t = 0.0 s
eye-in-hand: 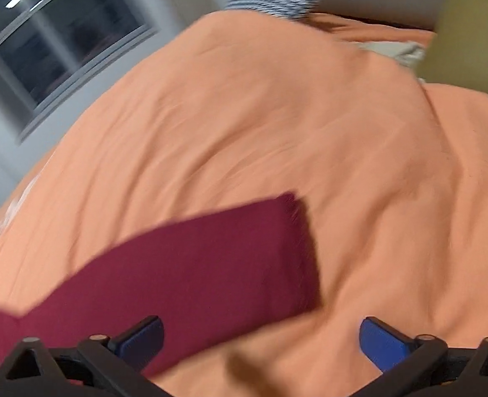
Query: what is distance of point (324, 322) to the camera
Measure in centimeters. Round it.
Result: 14 cm.
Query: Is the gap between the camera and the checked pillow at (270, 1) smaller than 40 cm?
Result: No.
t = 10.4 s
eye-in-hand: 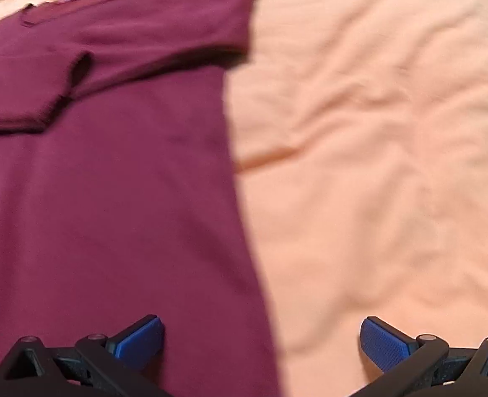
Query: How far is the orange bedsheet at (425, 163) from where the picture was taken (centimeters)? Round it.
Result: Somewhere near 21 cm.
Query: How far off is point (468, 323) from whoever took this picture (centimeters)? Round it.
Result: 15 cm or so.
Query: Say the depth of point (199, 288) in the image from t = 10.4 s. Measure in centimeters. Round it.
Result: Around 15 cm.
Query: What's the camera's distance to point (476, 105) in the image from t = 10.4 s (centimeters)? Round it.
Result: It's about 23 cm away.
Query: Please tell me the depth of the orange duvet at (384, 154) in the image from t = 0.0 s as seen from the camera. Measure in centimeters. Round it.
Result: The depth is 20 cm.
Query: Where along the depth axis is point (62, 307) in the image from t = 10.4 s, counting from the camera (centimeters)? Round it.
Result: 15 cm or so.
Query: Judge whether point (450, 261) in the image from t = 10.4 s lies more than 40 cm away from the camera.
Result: No.
